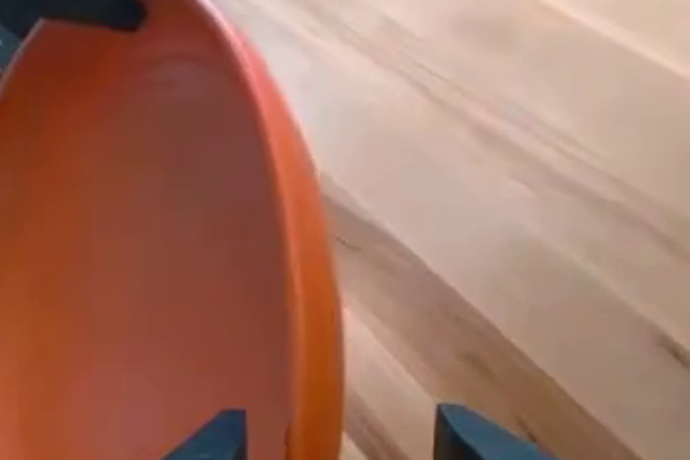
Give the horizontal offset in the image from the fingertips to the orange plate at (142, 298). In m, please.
Left: 0.047 m
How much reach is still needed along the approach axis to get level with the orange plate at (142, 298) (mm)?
82 mm
